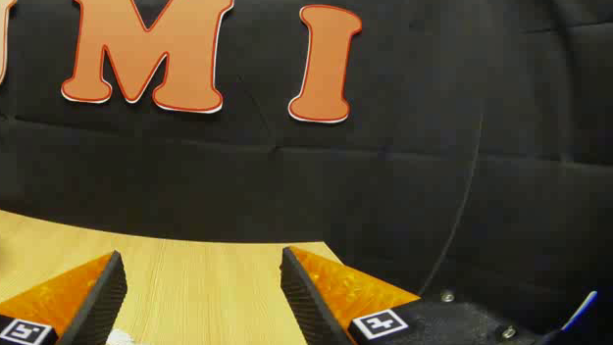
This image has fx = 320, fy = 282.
Q: The spot at <90, 24> or the spot at <436, 233>, farther from camera?
A: the spot at <436, 233>
Q: From where this photo was taken, how far away is the spot at <77, 246>? I need it in metres.
A: 0.552 m
Q: Based on this photo, what's the distance between the spot at <436, 233> and the spot at <48, 7>? I need it in metres.
A: 1.288 m
Q: Estimate how far from the lens the spot at <109, 94> is. I need it in metres.
A: 0.526 m
Q: How far apart, point to point, are the spot at <90, 24> and the spot at <429, 10>? I need it in metres.
A: 0.873 m
Q: How far away does the spot at <252, 6> sit from the point where this was shot? I need it in metres.
A: 0.578 m
